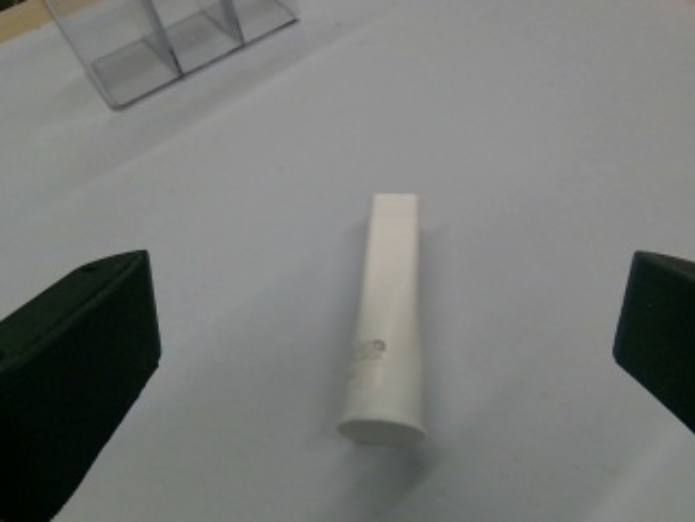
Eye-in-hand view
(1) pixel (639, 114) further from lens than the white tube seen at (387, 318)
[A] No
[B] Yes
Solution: [B]
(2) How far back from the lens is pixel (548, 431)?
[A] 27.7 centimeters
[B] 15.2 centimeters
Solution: [B]
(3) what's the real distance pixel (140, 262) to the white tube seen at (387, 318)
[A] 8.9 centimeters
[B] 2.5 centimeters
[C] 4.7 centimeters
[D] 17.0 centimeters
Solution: [A]
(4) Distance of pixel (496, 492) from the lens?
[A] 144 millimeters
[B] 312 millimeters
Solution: [A]
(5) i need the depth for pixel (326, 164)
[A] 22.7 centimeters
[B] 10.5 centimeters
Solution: [A]
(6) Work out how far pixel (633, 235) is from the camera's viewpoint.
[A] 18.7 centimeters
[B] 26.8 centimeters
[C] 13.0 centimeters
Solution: [A]
